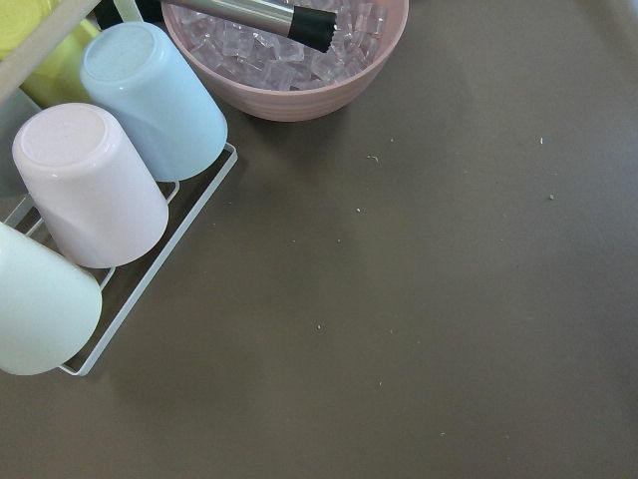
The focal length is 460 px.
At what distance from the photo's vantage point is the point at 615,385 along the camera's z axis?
37.7 cm

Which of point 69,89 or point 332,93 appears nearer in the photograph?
point 69,89

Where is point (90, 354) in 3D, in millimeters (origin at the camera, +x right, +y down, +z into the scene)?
(-179, 88, 362)

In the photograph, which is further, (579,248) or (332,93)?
(579,248)

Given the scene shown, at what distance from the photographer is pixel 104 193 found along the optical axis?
259 millimetres

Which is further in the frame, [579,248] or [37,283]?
[579,248]

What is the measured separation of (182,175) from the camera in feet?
1.057

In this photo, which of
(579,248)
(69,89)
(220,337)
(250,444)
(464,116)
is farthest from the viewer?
(464,116)

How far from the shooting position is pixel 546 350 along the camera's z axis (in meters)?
0.384

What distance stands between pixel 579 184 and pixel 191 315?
372mm

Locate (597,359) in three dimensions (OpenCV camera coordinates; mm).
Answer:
(231, 97, 383)

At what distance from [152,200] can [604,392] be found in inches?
14.88

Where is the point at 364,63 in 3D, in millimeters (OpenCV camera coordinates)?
(39, -153, 398)

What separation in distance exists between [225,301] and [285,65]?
8.17 inches

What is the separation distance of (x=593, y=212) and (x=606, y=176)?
4.2cm

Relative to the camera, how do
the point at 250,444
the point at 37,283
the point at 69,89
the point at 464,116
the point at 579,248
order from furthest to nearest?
the point at 464,116
the point at 579,248
the point at 250,444
the point at 69,89
the point at 37,283

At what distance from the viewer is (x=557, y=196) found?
431 millimetres

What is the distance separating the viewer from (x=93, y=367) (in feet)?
1.195

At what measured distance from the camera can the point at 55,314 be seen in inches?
10.29

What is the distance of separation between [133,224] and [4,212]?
0.198 meters

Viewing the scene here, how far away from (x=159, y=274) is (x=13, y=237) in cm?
15.5

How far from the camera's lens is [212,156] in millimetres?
325

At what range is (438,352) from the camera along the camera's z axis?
0.379 meters
